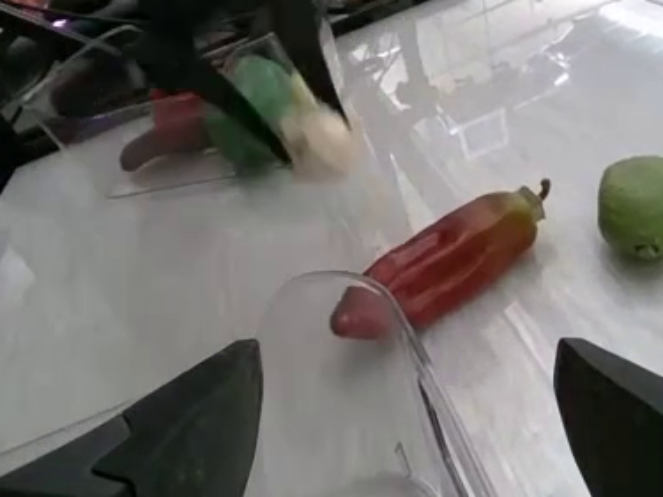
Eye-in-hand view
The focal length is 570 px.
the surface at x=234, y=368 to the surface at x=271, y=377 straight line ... 228mm
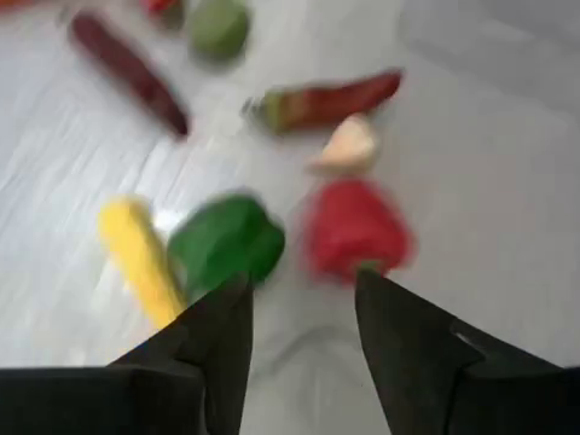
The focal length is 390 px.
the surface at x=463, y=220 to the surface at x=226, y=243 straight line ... 238mm
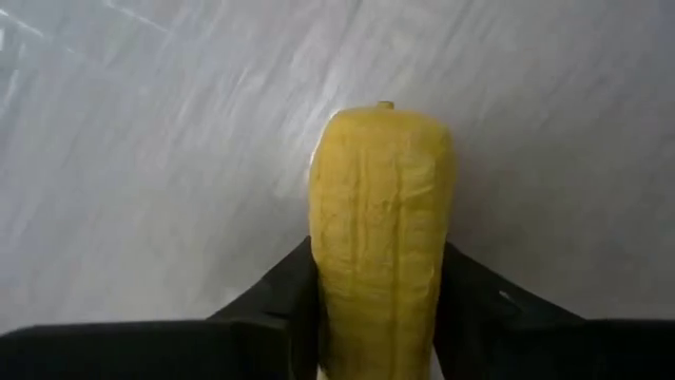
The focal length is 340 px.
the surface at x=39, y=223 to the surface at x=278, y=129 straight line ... 113mm
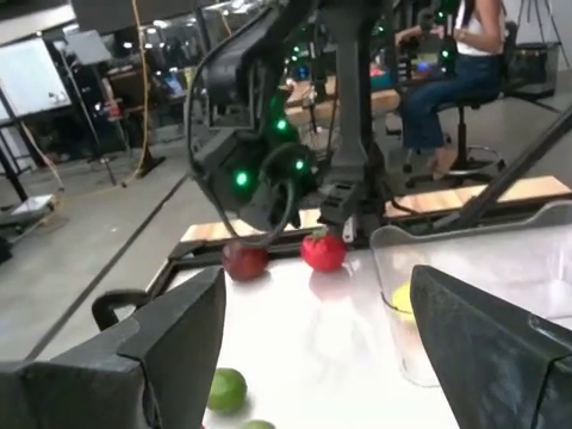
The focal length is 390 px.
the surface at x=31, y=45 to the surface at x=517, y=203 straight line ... 5141mm
